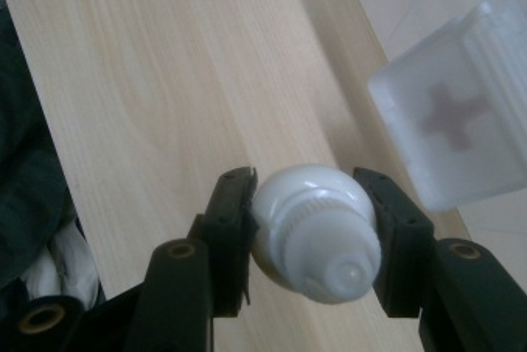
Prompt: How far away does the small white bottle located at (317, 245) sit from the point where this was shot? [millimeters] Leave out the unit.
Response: 71

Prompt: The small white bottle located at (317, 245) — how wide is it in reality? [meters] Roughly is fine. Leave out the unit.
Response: 0.03

